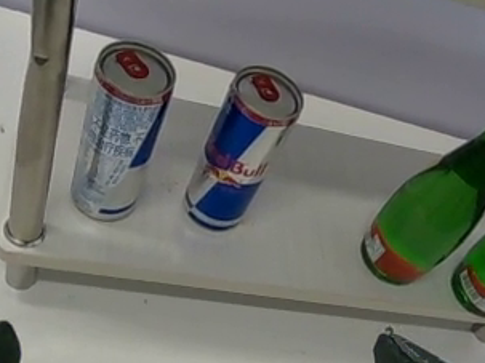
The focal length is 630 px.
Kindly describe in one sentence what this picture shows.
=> The picture shows two Red Bull cans standing on a light-coloured shelf with a metal post at the left and green bottles at the right.
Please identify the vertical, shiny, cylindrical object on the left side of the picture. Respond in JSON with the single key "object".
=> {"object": "metal post"}
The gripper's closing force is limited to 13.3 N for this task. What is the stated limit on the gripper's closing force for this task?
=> The closing force is limited to 13.3 N.
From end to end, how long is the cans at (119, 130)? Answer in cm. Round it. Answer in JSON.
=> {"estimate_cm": 14}
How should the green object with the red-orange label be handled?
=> It should be gripped gently but securely around its body and kept upright, as it may be breakable.
